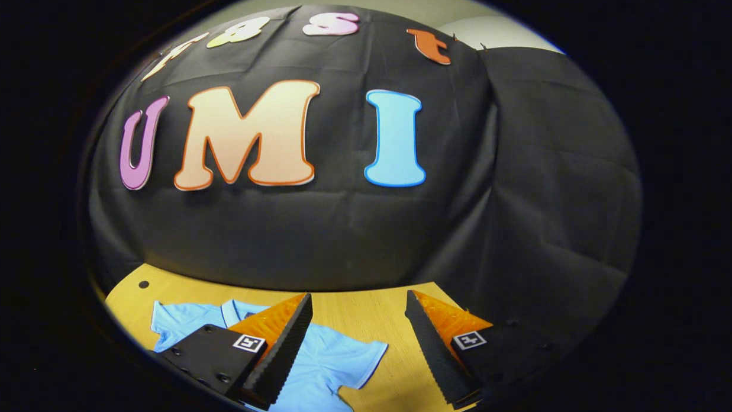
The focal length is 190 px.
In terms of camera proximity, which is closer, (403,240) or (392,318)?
(392,318)

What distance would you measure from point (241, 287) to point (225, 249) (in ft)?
0.504

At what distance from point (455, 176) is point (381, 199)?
263mm

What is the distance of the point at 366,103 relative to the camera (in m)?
0.413

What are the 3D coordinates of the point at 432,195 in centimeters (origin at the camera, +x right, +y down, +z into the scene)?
(18.6, -3.4, 50.7)

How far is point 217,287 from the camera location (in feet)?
1.237

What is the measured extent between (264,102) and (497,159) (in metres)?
0.799

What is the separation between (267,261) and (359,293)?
0.897ft

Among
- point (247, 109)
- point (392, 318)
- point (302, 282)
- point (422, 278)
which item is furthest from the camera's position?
point (422, 278)

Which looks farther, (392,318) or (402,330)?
(392,318)

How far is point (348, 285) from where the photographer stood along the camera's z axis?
0.500 meters

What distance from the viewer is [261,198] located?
1.208 feet

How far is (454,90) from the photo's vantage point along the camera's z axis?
1.629 feet

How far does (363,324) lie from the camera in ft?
1.183

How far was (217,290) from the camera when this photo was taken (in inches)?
14.33

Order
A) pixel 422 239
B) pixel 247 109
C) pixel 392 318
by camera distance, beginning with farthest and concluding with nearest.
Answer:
pixel 422 239, pixel 392 318, pixel 247 109

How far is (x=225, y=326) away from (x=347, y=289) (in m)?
0.369

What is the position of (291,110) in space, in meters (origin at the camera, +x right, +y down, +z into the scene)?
(-0.167, -0.248, 0.353)

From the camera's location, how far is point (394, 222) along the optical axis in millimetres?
486

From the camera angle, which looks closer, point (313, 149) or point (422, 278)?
point (313, 149)

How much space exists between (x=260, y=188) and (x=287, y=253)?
7.36 inches

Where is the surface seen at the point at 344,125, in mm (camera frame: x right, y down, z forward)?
(-50, -214, 405)

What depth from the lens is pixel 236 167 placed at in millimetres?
328
